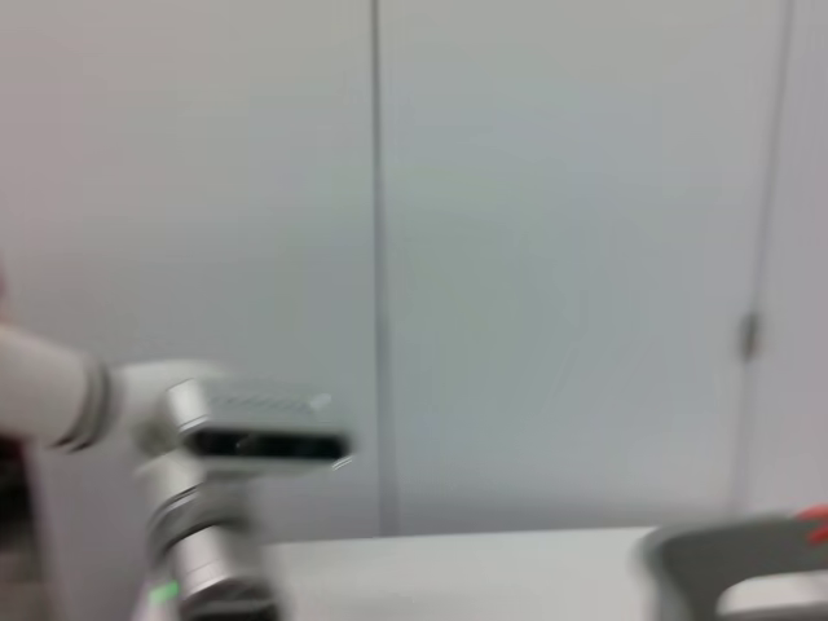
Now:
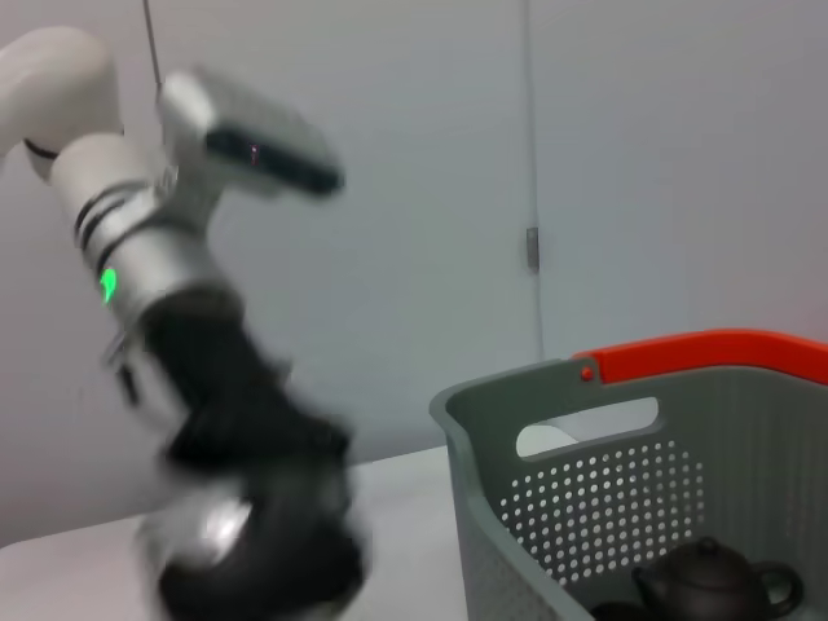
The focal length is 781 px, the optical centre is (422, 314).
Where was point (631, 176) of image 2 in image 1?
out of view
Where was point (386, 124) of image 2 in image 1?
[606, 183]
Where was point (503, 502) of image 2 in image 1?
out of view
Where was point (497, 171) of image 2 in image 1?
[724, 242]
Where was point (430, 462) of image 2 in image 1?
[605, 548]
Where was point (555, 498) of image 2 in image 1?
out of view
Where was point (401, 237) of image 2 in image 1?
[605, 302]
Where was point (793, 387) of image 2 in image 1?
out of view
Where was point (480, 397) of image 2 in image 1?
[694, 545]
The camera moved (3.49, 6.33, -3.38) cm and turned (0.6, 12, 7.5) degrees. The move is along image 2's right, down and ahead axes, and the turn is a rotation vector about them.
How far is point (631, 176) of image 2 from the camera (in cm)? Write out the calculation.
Match in image 1: out of view, so can't triangulate
Estimated depth ≈ 78.5 cm
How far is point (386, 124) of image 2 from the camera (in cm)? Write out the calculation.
Match in image 1: (606, 183)
Lens distortion: small
Without the rotation = (606, 183) rotated by (-0.6, -12, -7.5) degrees = (422, 183)
Disparity in y = 183 − 124 = 59 px
Pixels from centre = 183 − 314 = -131 px
Depth = (focal length × move down − pixels from centre × move ahead) ÷ disparity = (781 × 6.33 − (-131) × (-3.38)) ÷ 59 = (4943.73 − 442.78) ÷ 59 = 4500.95 ÷ 59 = 76.3 cm
